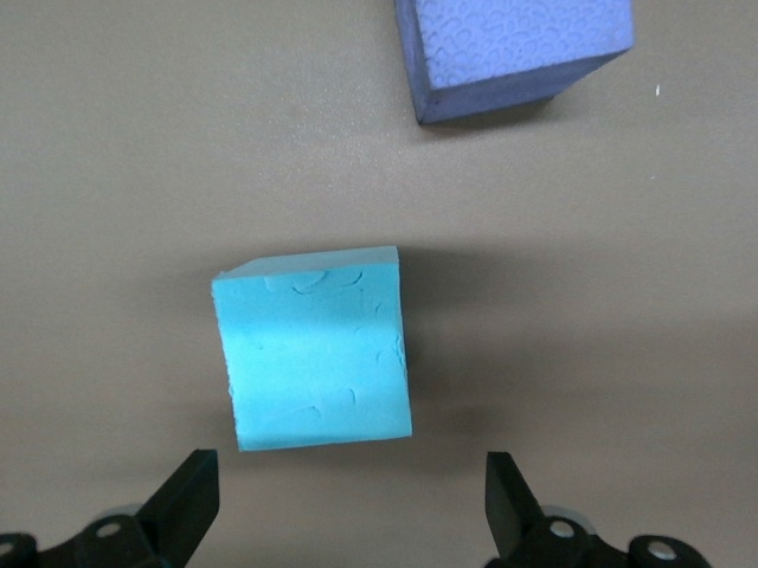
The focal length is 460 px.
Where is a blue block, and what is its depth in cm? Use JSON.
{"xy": [312, 322], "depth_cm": 14.9}
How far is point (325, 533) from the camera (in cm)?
23.5
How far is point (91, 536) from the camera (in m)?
0.101
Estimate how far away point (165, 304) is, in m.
0.211
